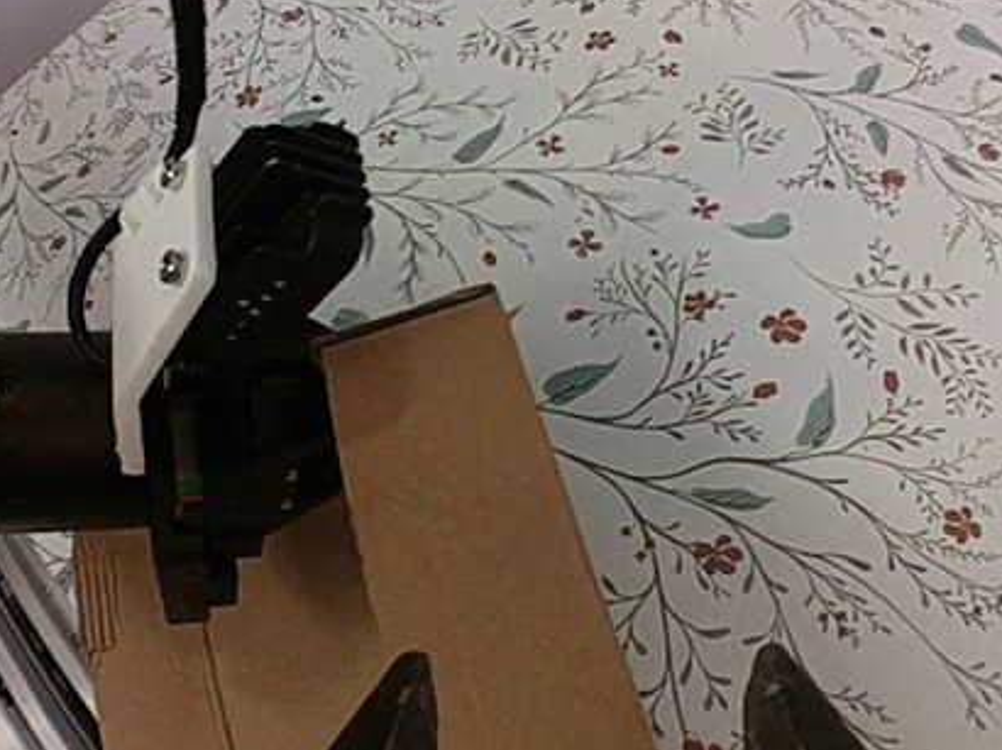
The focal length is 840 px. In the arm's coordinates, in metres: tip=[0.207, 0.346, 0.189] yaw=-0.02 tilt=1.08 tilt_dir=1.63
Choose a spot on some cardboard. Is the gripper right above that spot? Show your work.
Cardboard: at (446, 555)
Where the gripper would land: (640, 727)
Offset right in the picture: about -0.041 m
Offset up in the picture: about 0.037 m
Picture right, in the arm's axes = (cos(yaw), sin(yaw)) = (cos(-0.02), sin(-0.02)) = (1.000, -0.020)
Picture up, in the arm's axes = (-sin(yaw), cos(yaw)) = (0.020, 1.000)
Move = offset right * picture right + offset up * picture up = -0.041 * (1.000, -0.020) + 0.037 * (0.020, 1.000) = (-0.040, 0.038) m
New position = tip + move = (0.207, 0.346) + (-0.040, 0.038) = (0.167, 0.384) m
Distance to move = sqrt((-0.040)^2 + 0.038^2) = 0.055 m
Lined up (within 0.02 m)? 0.055 >= 0.02, so no
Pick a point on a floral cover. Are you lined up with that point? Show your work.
Floral cover: at (903, 194)
Where the gripper would land: (640, 727)
Offset right in the picture: about 0.119 m
Offset up in the picture: about 0.218 m
Picture right, in the arm's axes = (cos(yaw), sin(yaw)) = (cos(-0.02), sin(-0.02)) = (1.000, -0.020)
Picture up, in the arm's axes = (-sin(yaw), cos(yaw)) = (0.020, 1.000)
Move = offset right * picture right + offset up * picture up = 0.119 * (1.000, -0.020) + 0.218 * (0.020, 1.000) = (0.123, 0.216) m
New position = tip + move = (0.207, 0.346) + (0.123, 0.216) = (0.330, 0.562) m
Distance to move = sqrt(0.123^2 + 0.216^2) = 0.249 m
Lined up (within 0.02 m)? 0.249 >= 0.02, so no
